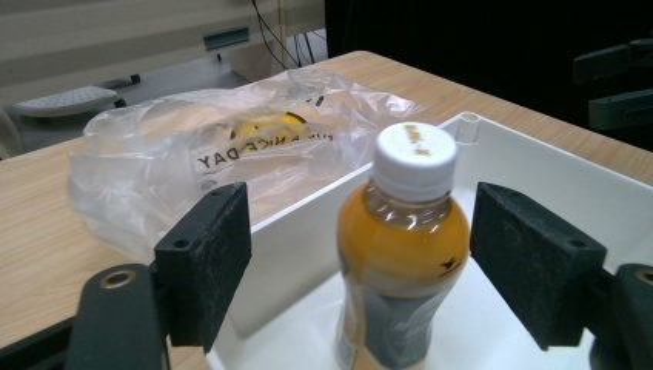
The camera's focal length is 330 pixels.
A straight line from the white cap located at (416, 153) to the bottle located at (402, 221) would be 2.6 cm long.
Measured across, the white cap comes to 2.7 cm.
